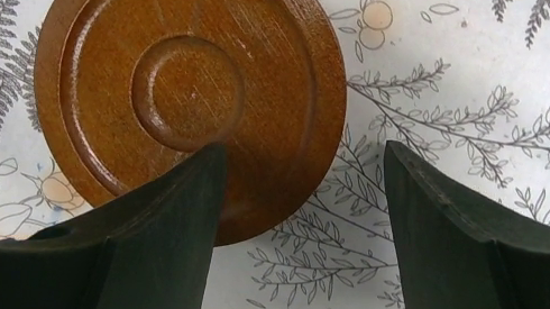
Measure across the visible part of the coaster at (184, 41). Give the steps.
True size ≈ 11.1 cm
Edge pixels: (42, 33), (343, 127)
Size in pixels = √((343 - 42)² + (127 - 33)²) = 315 px
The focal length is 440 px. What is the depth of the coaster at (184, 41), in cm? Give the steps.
Depth = focal length · true size / size in pixels = 440 · 11.1 / 315 = 15.5 cm
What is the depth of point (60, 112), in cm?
15.8
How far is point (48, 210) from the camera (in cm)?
17.3
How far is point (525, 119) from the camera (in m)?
0.149
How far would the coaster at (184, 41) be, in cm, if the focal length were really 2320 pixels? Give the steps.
Depth = focal length · true size / size in pixels = 2320 · 11.1 / 315 = 81.8 cm
